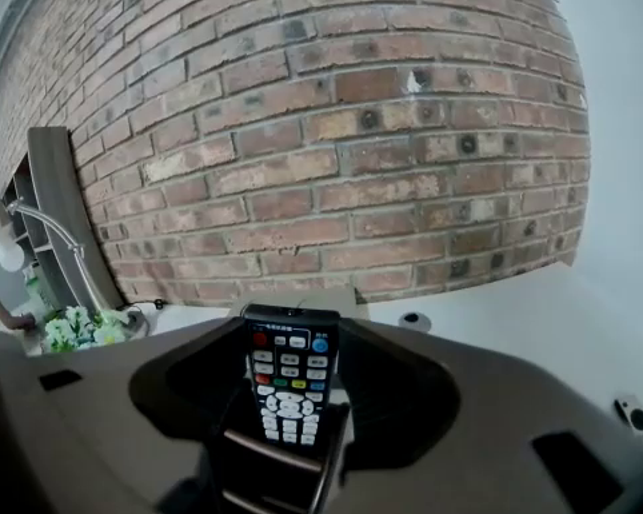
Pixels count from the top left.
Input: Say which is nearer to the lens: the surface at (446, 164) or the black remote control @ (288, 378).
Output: the black remote control @ (288, 378)
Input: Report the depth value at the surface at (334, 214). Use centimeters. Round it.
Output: 35 cm
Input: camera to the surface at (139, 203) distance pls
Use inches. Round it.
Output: 13 in
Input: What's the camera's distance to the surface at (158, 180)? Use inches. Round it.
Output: 12 in
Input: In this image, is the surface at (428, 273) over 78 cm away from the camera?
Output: no
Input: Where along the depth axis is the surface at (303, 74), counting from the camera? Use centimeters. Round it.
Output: 24 cm
